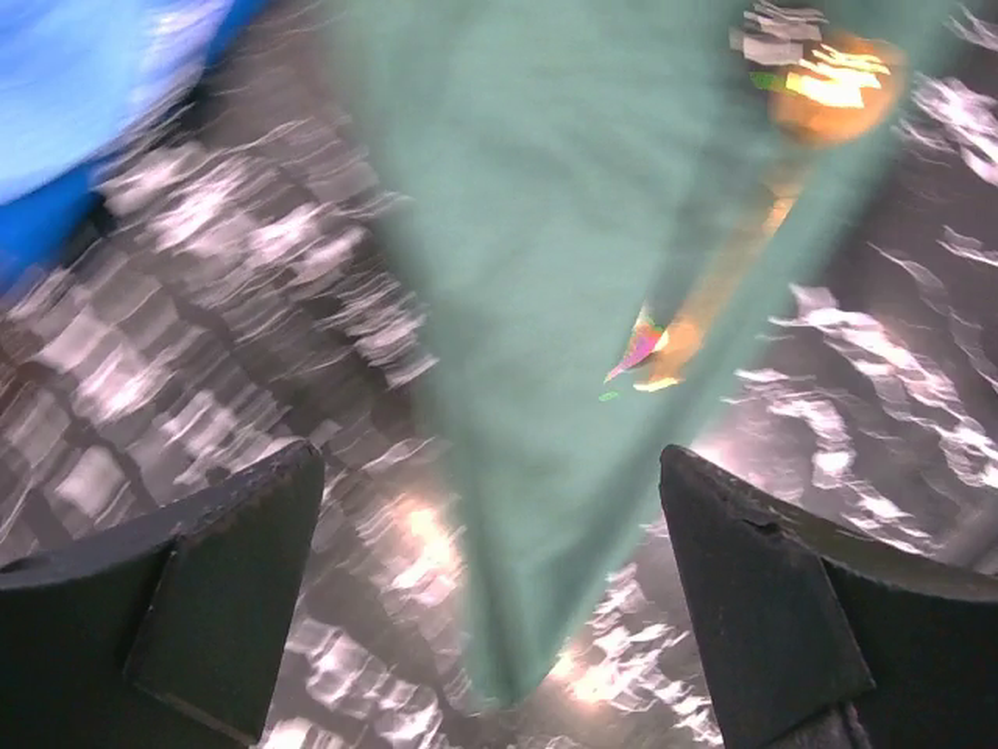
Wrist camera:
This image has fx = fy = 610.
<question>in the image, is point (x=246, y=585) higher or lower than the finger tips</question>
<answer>lower</answer>
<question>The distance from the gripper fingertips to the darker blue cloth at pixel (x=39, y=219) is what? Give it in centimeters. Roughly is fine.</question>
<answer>30 cm</answer>
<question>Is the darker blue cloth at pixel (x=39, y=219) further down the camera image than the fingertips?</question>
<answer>no</answer>
